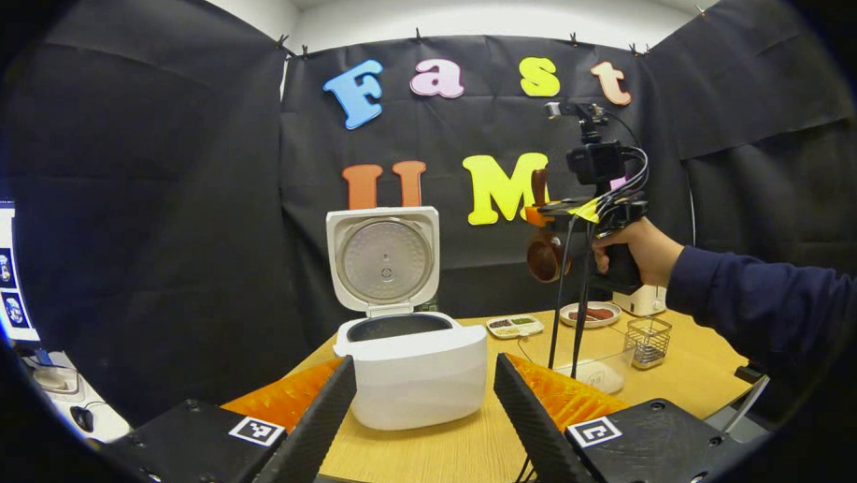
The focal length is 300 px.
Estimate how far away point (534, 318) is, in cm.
82.1
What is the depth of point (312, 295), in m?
1.023
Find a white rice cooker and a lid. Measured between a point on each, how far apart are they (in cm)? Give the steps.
White rice cooker: pixel (420, 357), depth: about 33.1 cm
Lid: pixel (382, 240), depth: about 56.9 cm
Difference across the image: about 17.4 cm
Depth difference = 56.9 - 33.1 = 23.8 cm
Total distance = sqrt(difference across the image^2 + depth difference^2) = sqrt(17.4^2 + 23.8^2) = 29.5 cm
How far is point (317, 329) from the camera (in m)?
1.019
